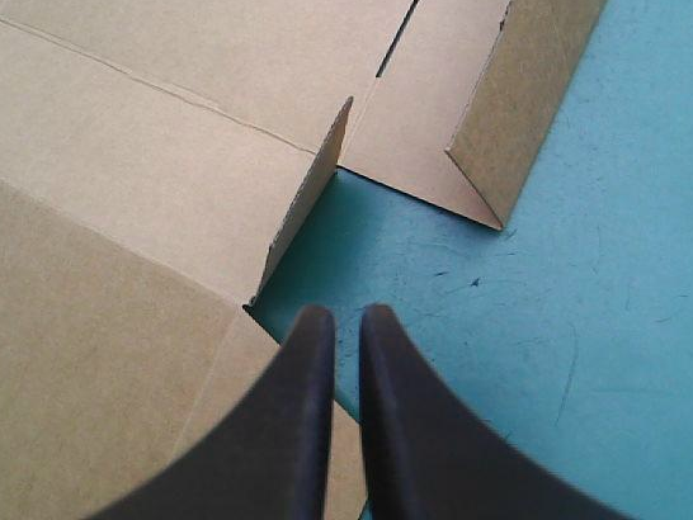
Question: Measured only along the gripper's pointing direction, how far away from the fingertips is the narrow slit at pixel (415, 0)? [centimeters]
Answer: ~31.0 centimeters

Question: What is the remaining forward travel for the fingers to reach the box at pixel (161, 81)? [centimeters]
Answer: ~30.4 centimeters

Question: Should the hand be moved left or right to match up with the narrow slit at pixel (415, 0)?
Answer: Right

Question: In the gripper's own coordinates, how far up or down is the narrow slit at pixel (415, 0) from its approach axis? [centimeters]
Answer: 4.3 centimeters up

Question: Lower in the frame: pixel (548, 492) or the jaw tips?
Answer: Pixel (548, 492)

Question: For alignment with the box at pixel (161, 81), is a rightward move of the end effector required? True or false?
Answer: False

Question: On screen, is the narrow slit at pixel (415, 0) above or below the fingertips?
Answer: Above

